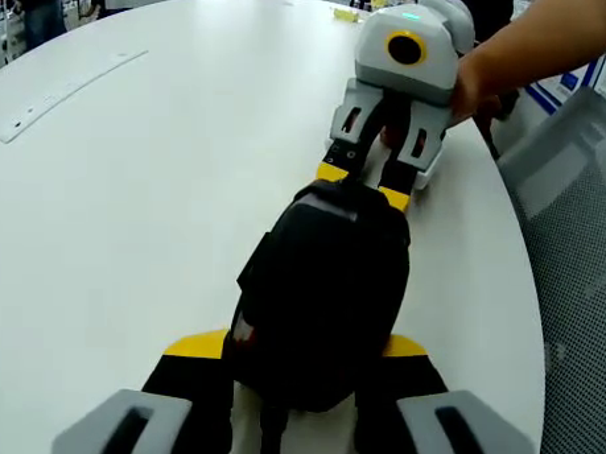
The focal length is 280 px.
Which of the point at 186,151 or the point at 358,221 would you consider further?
the point at 186,151

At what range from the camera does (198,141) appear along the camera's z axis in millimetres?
219

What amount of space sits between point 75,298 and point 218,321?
3.52 inches

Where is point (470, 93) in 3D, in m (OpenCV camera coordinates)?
(0.150, -0.117, 0.194)

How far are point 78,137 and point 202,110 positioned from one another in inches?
5.36

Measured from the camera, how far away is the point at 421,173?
17.1 cm

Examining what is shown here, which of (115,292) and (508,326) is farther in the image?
(508,326)

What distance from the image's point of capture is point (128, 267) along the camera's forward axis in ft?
0.458

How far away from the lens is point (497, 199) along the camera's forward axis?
0.816ft

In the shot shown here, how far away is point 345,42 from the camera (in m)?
0.545

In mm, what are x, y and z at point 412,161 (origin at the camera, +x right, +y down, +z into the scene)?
(73, -43, 173)

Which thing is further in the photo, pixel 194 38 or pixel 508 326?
pixel 194 38

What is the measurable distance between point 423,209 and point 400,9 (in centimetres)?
15.6

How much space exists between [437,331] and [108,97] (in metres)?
0.399

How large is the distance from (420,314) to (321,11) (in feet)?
3.977

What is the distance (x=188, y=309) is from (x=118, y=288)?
0.045 m

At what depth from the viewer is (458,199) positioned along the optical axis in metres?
0.234

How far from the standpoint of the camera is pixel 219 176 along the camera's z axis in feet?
0.649

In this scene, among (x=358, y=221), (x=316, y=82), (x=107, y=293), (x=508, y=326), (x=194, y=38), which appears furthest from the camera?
(x=194, y=38)

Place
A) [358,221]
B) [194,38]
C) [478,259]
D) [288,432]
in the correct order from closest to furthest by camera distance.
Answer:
1. [358,221]
2. [288,432]
3. [478,259]
4. [194,38]

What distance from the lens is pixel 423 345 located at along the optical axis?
0.467ft

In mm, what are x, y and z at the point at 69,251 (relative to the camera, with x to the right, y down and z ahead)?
(-152, 19, 133)

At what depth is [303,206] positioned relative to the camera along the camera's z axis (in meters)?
0.074
